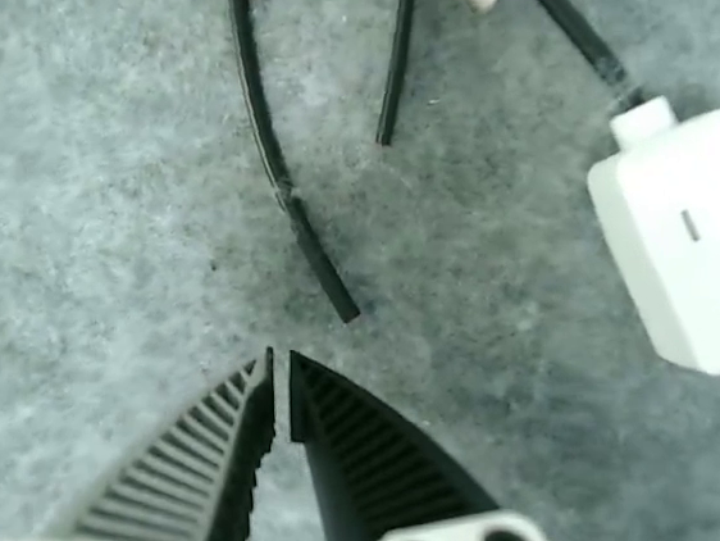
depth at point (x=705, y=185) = 119 millimeters
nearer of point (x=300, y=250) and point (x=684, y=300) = Point (x=684, y=300)
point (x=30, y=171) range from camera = 146 millimeters
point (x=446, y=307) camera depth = 141 millimeters
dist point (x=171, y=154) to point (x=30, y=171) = 37 millimeters
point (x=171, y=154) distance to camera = 144 millimeters
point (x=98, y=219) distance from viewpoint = 145 millimeters
